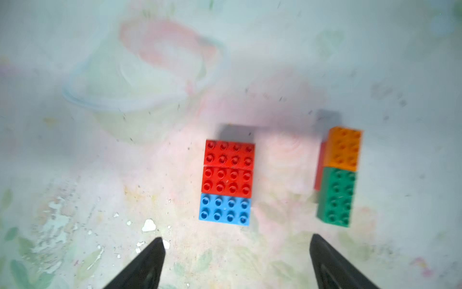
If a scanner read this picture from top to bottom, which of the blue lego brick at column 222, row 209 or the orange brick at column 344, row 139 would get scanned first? The orange brick.
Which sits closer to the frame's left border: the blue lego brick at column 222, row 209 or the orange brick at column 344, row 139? The blue lego brick.
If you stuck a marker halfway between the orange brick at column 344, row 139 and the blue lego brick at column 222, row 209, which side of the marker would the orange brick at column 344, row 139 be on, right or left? Right.
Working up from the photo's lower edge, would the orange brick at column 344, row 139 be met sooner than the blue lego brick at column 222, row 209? No.
